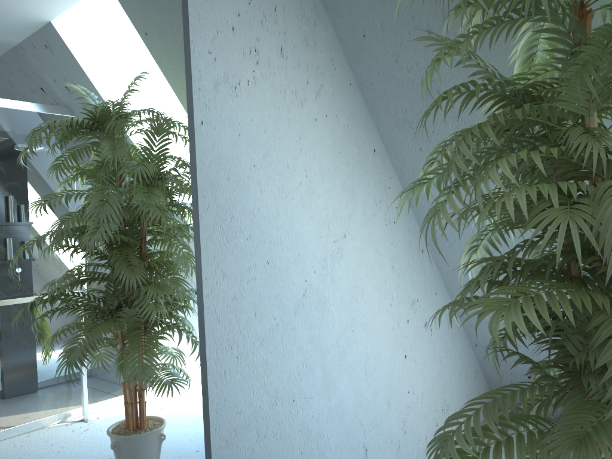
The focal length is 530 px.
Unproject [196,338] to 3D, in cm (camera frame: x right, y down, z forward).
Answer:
(-34, 34, 164)

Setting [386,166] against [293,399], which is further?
[386,166]

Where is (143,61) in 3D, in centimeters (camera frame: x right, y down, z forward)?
(-47, -49, 154)

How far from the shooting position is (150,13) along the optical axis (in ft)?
5.14

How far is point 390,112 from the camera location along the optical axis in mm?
2323

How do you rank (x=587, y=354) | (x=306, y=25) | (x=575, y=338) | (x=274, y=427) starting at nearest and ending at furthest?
1. (x=587, y=354)
2. (x=575, y=338)
3. (x=274, y=427)
4. (x=306, y=25)

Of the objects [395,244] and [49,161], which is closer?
[49,161]

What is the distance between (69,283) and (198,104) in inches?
26.4

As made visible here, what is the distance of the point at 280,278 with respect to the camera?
1.91m

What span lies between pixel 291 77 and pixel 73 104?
0.87 m

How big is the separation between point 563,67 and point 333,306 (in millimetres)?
1256

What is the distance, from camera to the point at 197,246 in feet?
5.44

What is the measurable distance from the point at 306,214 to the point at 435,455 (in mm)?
1112

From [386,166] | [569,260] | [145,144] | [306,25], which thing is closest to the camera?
[569,260]

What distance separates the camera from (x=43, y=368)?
1297 mm

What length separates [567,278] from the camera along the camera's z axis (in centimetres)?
126

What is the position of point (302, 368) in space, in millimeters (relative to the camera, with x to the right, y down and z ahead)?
(-12, 519, 1978)

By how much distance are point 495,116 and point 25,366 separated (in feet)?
4.12

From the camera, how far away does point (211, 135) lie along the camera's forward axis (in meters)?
1.70

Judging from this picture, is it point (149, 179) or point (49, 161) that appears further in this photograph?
point (149, 179)

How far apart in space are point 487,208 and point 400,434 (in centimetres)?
178

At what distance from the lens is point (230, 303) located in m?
1.73

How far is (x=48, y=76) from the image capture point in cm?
133
